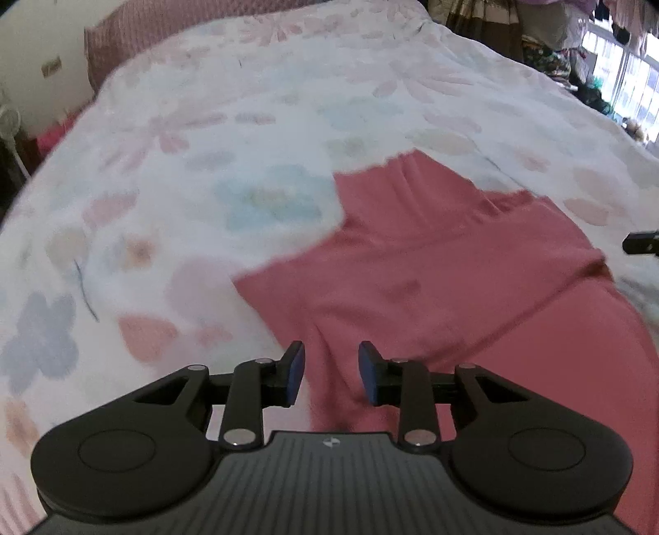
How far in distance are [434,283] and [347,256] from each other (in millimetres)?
90

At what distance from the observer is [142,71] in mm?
957

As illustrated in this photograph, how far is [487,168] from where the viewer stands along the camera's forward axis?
39.2 cm

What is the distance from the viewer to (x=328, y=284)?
0.281 metres

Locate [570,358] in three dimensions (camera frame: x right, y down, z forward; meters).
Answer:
(0.191, 0.066, 0.181)

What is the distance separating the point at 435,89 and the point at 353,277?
57.5cm

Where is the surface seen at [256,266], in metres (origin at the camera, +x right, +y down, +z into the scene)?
(-0.075, -0.010, 0.310)

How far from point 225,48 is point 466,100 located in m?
1.047

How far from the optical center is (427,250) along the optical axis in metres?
0.304

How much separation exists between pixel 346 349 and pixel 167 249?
0.249 meters

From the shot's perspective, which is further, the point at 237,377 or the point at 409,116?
the point at 409,116

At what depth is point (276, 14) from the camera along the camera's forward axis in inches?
42.27

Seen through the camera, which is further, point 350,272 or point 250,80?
point 250,80

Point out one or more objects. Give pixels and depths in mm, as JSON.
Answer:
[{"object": "bed", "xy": [255, 136], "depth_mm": 492}, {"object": "pink garment", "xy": [433, 263], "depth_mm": 294}]

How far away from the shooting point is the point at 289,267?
0.293m

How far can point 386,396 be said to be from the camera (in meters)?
0.099

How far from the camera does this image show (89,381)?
0.234 metres

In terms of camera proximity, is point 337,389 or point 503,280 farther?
point 503,280
